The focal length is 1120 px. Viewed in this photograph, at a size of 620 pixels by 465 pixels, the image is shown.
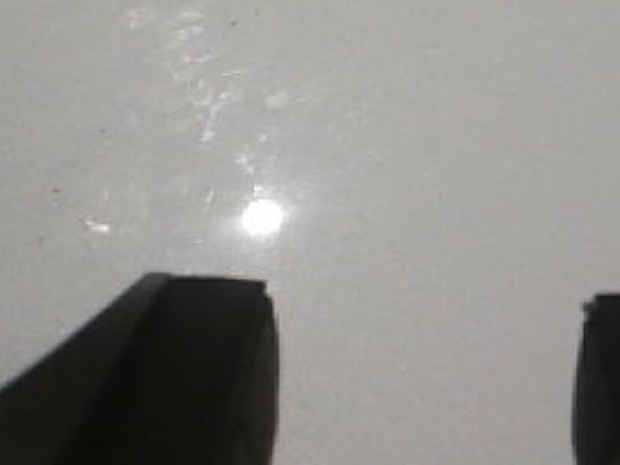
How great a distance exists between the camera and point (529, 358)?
385 mm

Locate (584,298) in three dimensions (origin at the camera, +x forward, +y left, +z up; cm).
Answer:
(39.1, -9.6, -2.4)

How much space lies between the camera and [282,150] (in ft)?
1.41

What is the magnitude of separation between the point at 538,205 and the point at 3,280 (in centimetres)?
19.1

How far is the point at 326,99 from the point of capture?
0.44m

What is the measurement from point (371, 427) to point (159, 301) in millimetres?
270

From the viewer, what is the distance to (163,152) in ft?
1.41

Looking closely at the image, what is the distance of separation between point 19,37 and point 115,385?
382 millimetres

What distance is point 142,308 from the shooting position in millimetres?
113

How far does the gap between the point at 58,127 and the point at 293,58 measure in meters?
0.09

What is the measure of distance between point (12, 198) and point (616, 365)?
0.35 meters

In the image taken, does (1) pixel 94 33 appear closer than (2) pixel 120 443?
No

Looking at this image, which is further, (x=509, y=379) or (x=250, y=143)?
(x=250, y=143)

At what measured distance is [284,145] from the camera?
0.43 metres

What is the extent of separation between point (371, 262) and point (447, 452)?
73mm

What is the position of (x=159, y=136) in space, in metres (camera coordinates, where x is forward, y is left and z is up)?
(0.434, 0.057, 0.037)

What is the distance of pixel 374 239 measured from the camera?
0.41m

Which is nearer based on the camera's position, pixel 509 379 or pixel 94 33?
pixel 509 379

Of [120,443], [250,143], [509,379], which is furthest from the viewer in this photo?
[250,143]

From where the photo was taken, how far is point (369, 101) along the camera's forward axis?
0.44 meters

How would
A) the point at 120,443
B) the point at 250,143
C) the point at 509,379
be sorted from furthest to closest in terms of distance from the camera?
the point at 250,143, the point at 509,379, the point at 120,443

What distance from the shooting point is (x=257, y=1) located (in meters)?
0.47

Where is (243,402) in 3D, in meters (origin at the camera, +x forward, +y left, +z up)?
(0.101, 0.006, -0.015)
